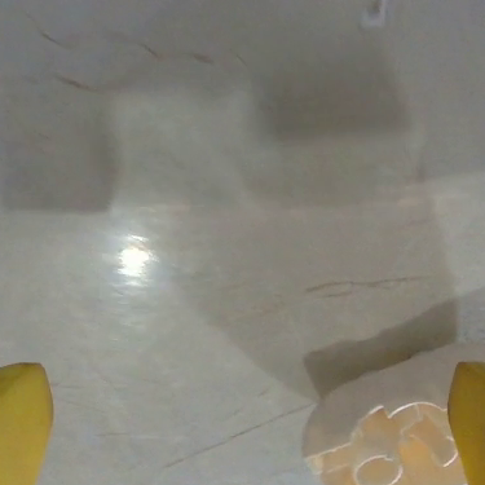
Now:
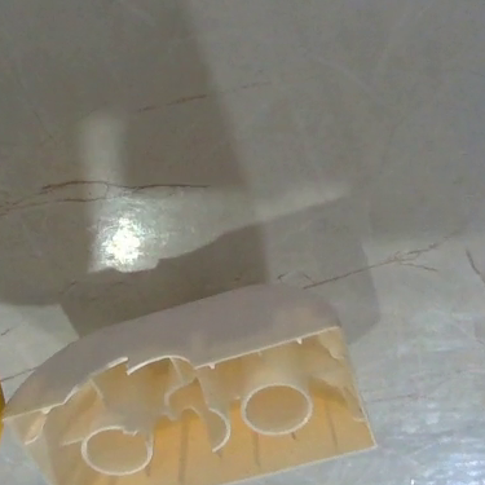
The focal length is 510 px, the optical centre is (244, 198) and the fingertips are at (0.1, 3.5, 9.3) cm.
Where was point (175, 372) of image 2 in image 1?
[414, 412]
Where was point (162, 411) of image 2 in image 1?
[399, 441]
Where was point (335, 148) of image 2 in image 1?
out of view
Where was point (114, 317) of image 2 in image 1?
[344, 373]
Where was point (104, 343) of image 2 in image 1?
[356, 395]
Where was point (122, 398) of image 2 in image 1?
[373, 435]
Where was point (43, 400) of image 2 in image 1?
[332, 442]
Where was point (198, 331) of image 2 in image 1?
[431, 382]
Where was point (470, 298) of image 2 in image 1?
out of view
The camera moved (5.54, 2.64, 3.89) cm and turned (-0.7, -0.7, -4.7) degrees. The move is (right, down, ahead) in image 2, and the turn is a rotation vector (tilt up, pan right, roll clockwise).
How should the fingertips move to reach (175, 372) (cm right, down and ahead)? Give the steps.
In image 1: (414, 412)
Lens distortion: small
Corrected for the turn = (414, 412) rotated by (0.7, 0.7, 4.7) degrees = (402, 419)
Parallax in x = 402 - 175 = 227 px
Pixels from centre = 402 - 244 = 158 px
Depth = (focal length * move right - pixels from centre * move ahead) / parallax = (510 * 5.54 - 158 * 3.89) / 227 = (2825.4 - 614.62) / 227 = 2210.78 / 227 = 9.7 cm
Right of the camera = (x - centre x) * depth / focal length = (175 - 244) * 9.7 / 510 = -1.3 cm
Down from the camera = (y - centre y) * depth / focal length = (372 - 198) * 9.7 / 510 = 3.3 cm
From the fingertips = (right, down, depth) - fingertips = (-1.3, 3.3, 9.7) - (0.1, 3.5, 9.3) = (-1.4, -0.2, 0.4) cm
Between the fingers? maybe
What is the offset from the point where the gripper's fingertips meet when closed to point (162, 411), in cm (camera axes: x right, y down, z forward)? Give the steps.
In image 1: (399, 441)
Lens distortion: small
Corrected for the turn = (399, 441) rotated by (0.7, 0.7, 4.7) degrees = (385, 446)
Parallax in x = 385 - 162 = 223 px
Pixels from centre = 385 - 244 = 141 px
Depth = (focal length * move right - pixels from centre * move ahead) / parallax = (510 * 5.54 - 141 * 3.89) / 223 = (2825.4 - 548.49) / 223 = 2276.91 / 223 = 10.2 cm
Right of the camera = (x - centre x) * depth / focal length = (162 - 244) * 10.2 / 510 = -1.6 cm
Down from the camera = (y - centre y) * depth / focal length = (411 - 198) * 10.2 / 510 = 4.3 cm
From the fingertips = (right, down, depth) - fingertips = (-1.6, 4.3, 10.2) - (0.1, 3.5, 9.3) = (-1.7, 0.8, 0.9) cm
Between the fingers? maybe
